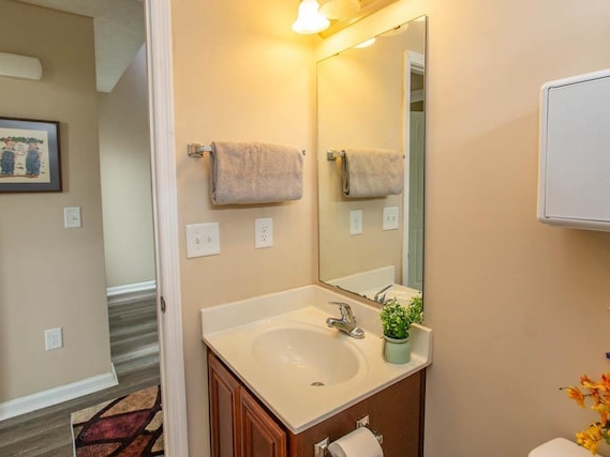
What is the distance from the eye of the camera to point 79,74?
228 centimetres

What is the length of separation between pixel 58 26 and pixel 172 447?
8.09 feet

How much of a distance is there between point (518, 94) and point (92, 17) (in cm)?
259

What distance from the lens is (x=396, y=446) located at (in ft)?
3.80

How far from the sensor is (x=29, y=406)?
2.25m

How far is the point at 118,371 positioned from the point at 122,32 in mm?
2512

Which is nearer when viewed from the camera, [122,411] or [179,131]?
[179,131]

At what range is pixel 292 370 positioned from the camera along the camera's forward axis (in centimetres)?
127

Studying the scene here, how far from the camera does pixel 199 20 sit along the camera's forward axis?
51.7 inches

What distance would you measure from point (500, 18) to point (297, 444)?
1255 millimetres

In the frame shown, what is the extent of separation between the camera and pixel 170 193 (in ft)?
4.24

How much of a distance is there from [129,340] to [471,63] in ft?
10.8

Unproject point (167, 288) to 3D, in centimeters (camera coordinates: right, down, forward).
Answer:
(-51, 22, 133)

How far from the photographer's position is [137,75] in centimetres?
451

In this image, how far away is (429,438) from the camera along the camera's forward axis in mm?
1217

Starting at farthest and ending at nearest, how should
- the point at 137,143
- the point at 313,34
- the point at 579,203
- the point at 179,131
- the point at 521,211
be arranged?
1. the point at 137,143
2. the point at 313,34
3. the point at 179,131
4. the point at 521,211
5. the point at 579,203

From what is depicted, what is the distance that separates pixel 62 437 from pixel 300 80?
230cm

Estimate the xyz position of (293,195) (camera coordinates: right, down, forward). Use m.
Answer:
(-0.05, -0.14, 1.45)

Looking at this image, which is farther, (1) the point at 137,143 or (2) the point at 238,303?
(1) the point at 137,143

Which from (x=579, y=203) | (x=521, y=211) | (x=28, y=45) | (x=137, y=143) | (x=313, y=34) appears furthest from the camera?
(x=137, y=143)

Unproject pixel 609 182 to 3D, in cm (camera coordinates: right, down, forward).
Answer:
(58, -9, 65)

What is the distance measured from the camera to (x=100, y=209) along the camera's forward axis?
2.40m

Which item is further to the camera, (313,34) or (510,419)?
(313,34)
